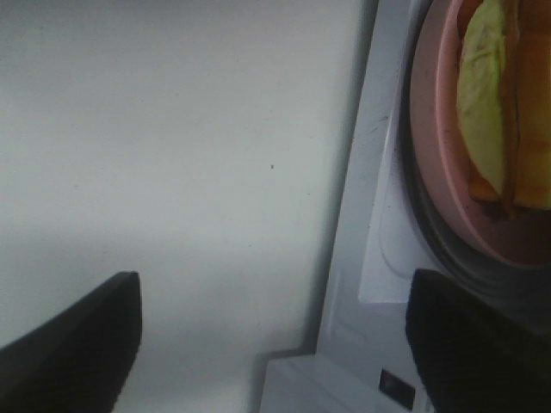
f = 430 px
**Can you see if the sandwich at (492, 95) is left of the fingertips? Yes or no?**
No

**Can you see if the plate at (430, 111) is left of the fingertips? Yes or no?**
No

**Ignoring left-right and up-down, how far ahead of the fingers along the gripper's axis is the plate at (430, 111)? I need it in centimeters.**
11.4

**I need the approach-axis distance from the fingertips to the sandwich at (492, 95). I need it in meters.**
0.153

